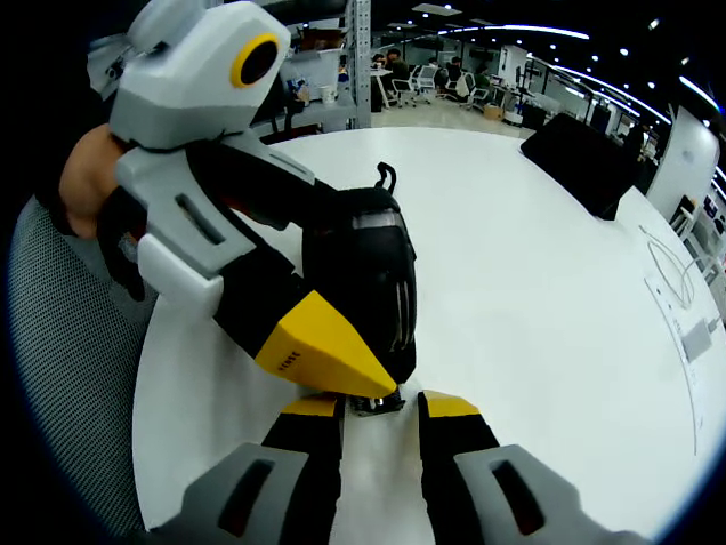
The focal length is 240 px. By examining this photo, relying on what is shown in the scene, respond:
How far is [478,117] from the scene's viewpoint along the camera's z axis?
131.63 inches

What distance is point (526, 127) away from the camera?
10.370 feet

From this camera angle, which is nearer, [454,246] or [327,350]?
[327,350]

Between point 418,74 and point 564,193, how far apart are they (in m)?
4.629

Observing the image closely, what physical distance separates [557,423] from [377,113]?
4102mm

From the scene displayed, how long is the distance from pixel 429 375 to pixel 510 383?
0.053 metres

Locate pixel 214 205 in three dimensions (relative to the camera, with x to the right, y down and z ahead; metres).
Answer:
(-0.055, -0.025, 0.075)

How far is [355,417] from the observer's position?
0.376 feet

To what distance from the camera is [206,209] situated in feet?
0.231

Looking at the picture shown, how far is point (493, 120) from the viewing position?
128.86 inches

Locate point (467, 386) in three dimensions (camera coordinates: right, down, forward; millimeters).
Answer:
(60, 66, 120)

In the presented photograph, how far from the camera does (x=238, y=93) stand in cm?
7.6

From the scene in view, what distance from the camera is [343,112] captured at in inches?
30.45

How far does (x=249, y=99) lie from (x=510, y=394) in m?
0.218

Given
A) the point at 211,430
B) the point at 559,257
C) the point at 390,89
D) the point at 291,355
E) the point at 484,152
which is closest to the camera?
the point at 291,355

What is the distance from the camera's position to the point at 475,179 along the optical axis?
0.900ft

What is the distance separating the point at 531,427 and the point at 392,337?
4.34 inches

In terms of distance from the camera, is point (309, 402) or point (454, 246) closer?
point (309, 402)

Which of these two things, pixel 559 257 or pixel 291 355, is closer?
pixel 291 355

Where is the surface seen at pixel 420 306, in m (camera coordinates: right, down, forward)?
(0.039, 0.023, 0.159)

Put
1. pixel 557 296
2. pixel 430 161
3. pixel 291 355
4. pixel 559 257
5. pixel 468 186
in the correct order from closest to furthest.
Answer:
pixel 291 355 → pixel 557 296 → pixel 559 257 → pixel 468 186 → pixel 430 161

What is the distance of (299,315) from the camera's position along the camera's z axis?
70mm

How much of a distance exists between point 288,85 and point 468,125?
10.337 feet
